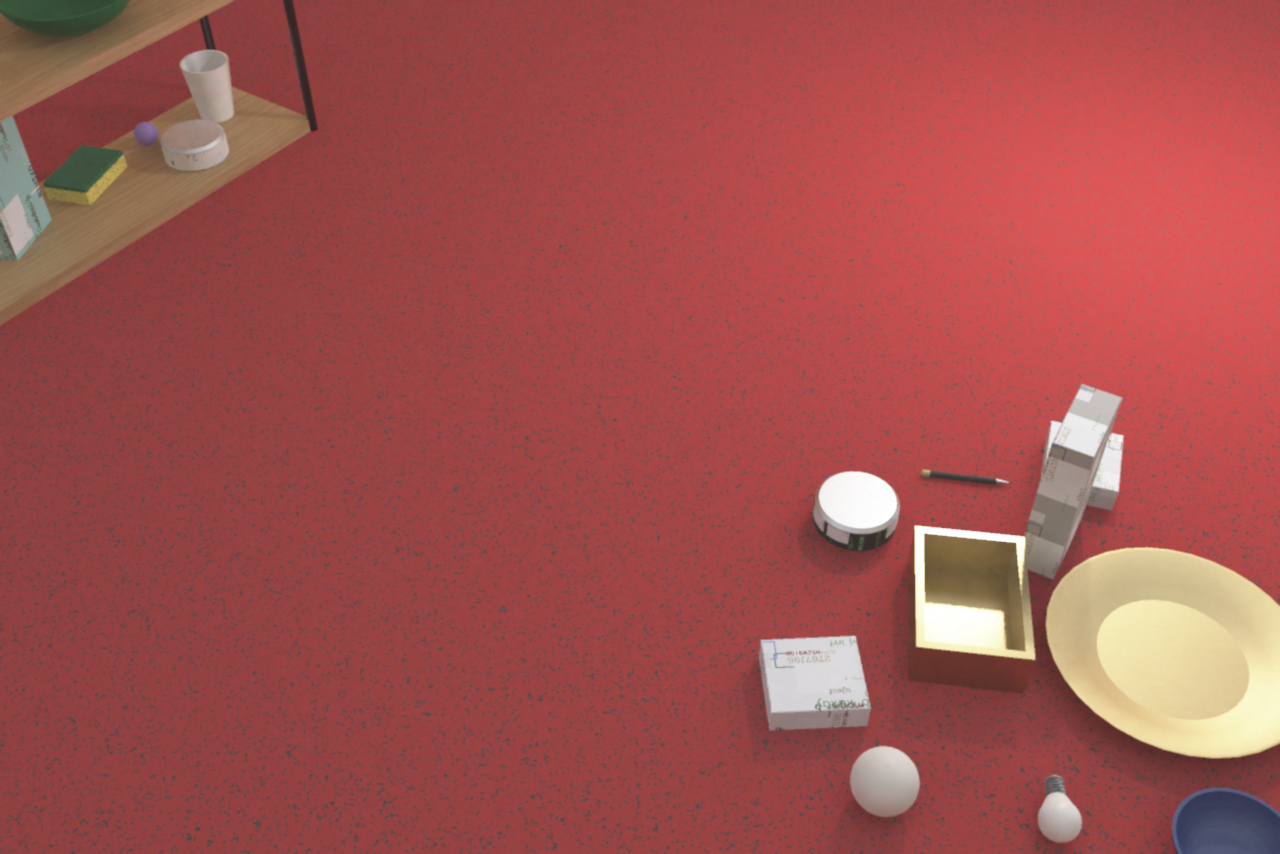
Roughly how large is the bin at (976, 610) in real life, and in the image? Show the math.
Real size ≈ 11.1 cm
Opposite edges: (908, 610), (1030, 610)
Size in pixels = 1030 − 908 = 122 px
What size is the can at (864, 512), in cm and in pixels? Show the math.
Real size ≈ 8.2 cm
Opposite edges: (814, 504), (897, 518)
Size in pixels = √((897 − 814)² + (518 − 504)²) = 84 px
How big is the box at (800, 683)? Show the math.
Real size ≈ 9.0 cm
Opposite edges: (763, 685), (864, 680)
Size in pixels = √((864 − 763)² + (685 − 680)²) = 101 px
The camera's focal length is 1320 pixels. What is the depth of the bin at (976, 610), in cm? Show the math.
Depth = focal length × real size / size in pixels = 1320 × 11.1 / 122 = 120.1 cm
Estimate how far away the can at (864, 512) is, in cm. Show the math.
Depth = focal length × real size / size in pixels = 1320 × 8.2 / 84 = 128.9 cm
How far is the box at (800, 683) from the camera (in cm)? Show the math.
Depth = focal length × real size / size in pixels = 1320 × 9.0 / 101 = 117.6 cm
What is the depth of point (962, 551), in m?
1.280
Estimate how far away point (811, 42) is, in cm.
208.0
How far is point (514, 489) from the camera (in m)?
1.384
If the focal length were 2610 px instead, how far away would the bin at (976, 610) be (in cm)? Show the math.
Depth = focal length × real size / size in pixels = 2610 × 11.1 / 122 = 237.5 cm
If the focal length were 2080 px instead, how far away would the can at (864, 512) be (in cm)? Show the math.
Depth = focal length × real size / size in pixels = 2080 × 8.2 / 84 = 203.0 cm
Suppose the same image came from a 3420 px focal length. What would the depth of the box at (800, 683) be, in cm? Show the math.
Depth = focal length × real size / size in pixels = 3420 × 9.0 / 101 = 304.8 cm
